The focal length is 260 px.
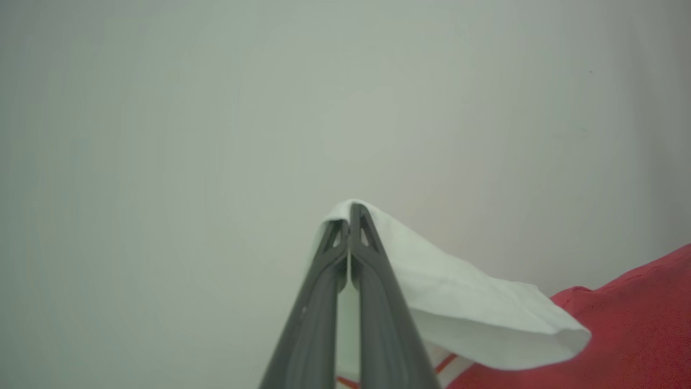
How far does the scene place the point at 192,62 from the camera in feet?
1.005

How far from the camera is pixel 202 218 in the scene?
318mm

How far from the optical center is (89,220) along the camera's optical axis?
0.958 feet

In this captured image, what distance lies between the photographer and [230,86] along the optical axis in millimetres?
316

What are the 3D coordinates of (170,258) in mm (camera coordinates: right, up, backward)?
(-213, -63, -314)

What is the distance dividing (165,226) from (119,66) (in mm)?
192

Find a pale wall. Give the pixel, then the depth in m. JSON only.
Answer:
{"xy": [162, 108], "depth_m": 0.303}

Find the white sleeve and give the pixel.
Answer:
(459, 302)

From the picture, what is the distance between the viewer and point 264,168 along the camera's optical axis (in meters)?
0.330

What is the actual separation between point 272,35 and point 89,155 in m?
0.256

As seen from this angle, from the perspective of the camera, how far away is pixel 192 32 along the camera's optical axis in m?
0.304

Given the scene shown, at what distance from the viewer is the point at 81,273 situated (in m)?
0.293

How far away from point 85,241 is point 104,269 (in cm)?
3.9

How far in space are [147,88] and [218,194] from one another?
14.7 cm

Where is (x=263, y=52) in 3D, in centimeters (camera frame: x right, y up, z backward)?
(-10.3, 19.1, -32.0)

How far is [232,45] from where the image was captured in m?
0.314
